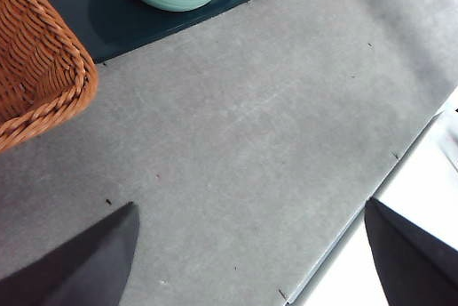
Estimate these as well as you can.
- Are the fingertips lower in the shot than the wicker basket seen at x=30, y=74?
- Yes
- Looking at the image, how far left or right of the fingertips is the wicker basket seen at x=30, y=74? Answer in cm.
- Left: 16.6 cm
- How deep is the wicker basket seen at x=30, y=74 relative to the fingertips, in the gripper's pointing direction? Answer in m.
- 0.187 m
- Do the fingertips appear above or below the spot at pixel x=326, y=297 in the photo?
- Above
